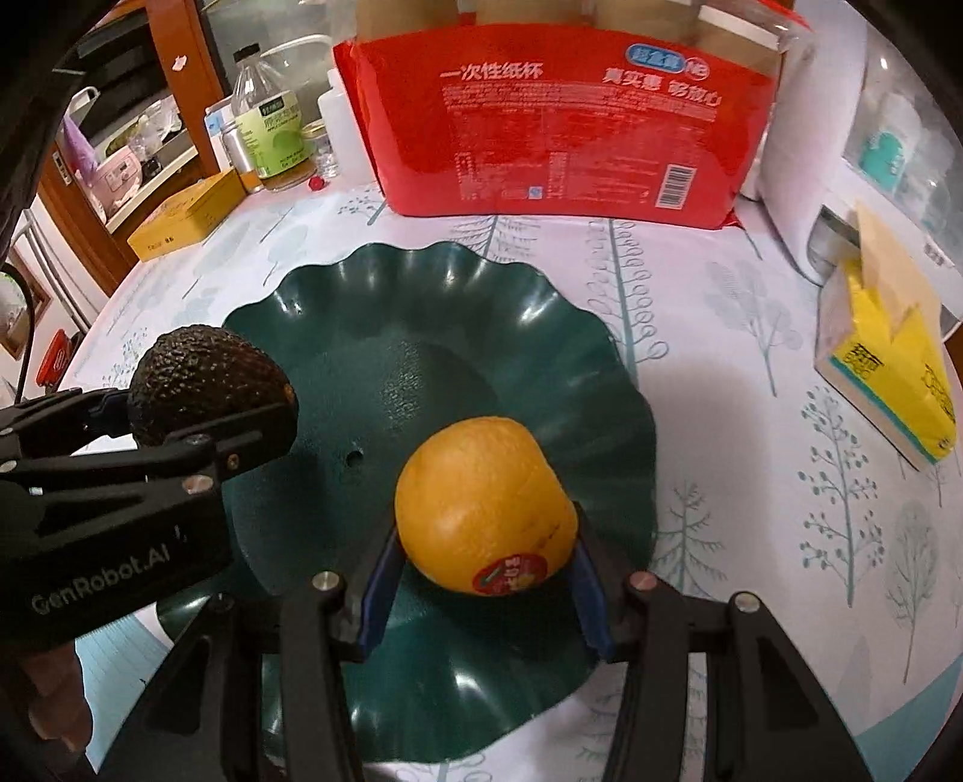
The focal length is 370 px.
**Question:** Quick check: the orange near (483, 511) wider than 9 centimeters? Answer in JSON.
**Answer:** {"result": false}

**Question:** Camera-to-orange near (483, 511) range in cm? Answer in JSON.
**Answer:** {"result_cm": 8.5}

**Question:** Say the depth of the avocado near (198, 373). Use cm. Answer in JSON.
**Answer:** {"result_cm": 9.6}

